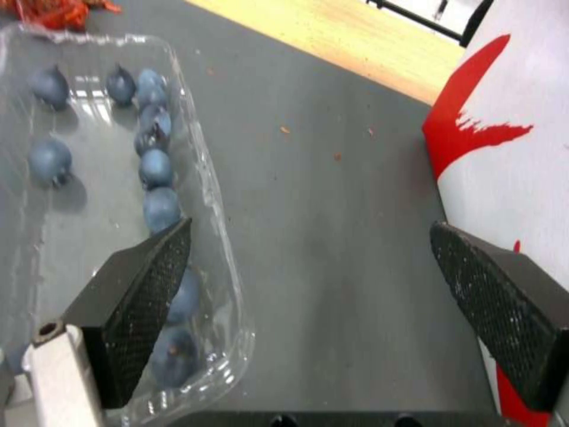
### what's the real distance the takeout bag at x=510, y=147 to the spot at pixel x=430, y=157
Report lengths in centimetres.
10.5 centimeters.

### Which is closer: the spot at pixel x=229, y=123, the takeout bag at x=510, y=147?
The takeout bag at x=510, y=147.

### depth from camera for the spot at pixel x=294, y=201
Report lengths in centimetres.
21.2 centimeters.

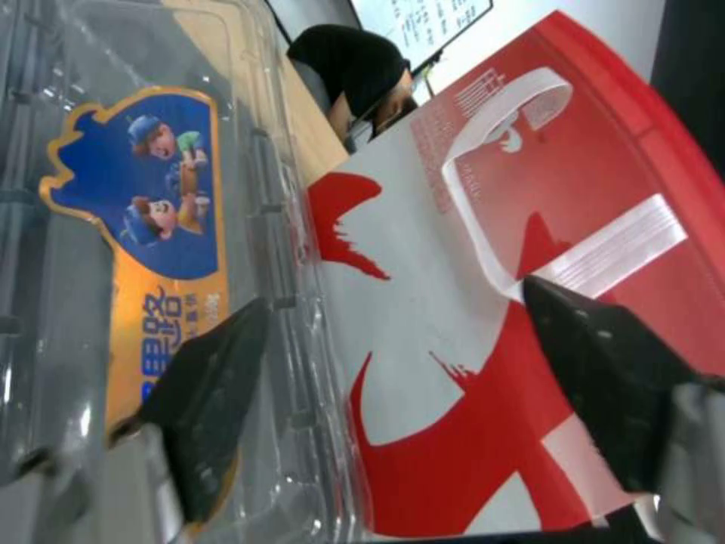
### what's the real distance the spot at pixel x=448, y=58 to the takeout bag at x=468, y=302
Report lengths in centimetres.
294.4 centimeters.

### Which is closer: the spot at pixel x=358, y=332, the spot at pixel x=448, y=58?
The spot at pixel x=358, y=332.

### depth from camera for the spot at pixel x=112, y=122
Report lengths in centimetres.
21.8 centimeters.

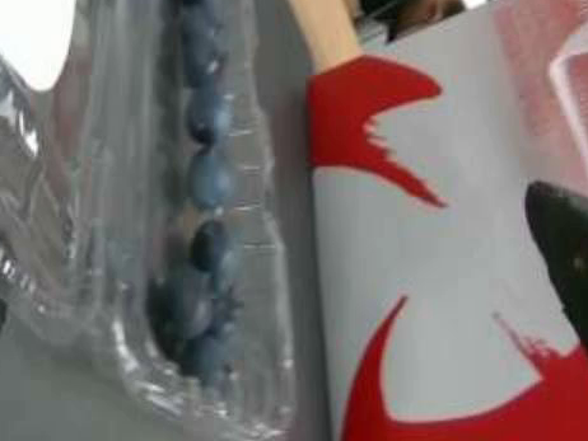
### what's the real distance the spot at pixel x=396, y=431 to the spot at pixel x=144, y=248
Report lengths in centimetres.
18.7 centimeters.

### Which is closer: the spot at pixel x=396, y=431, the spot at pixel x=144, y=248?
The spot at pixel x=144, y=248.

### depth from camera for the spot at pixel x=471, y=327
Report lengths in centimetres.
34.0 centimeters.

